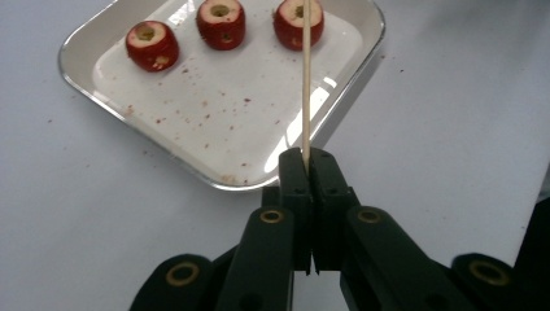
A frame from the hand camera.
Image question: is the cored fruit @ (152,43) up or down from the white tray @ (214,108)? up
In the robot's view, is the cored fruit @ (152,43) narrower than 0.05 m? yes
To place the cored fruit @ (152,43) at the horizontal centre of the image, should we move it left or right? right
